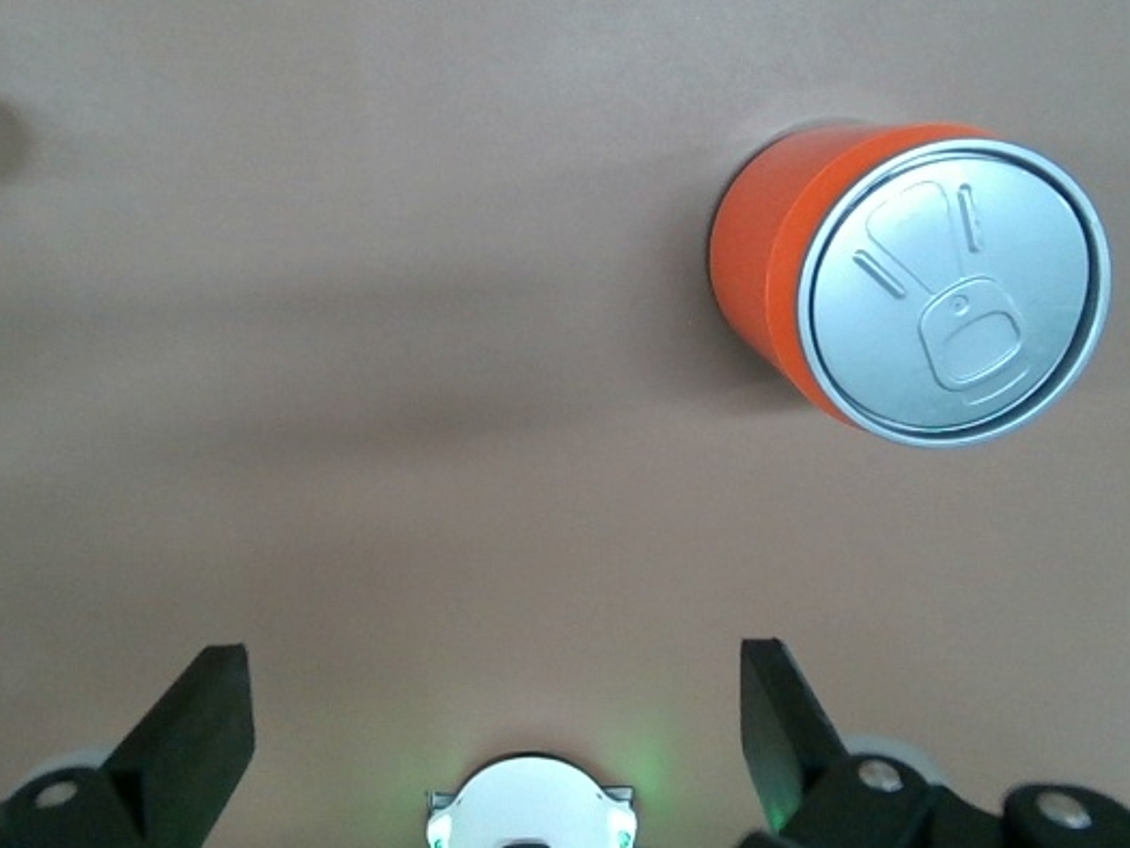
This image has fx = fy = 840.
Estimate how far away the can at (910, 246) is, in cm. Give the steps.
Real size ≈ 16.8 cm
Endpoints: (910, 125), (910, 442)
Apparent size = 442 - 125 = 317 px
Distance = focal length * real size / apparent size = 840 * 16.8 / 317 = 44.5 cm
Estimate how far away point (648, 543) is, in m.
0.693
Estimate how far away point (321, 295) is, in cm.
64.1
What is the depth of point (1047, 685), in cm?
72.4
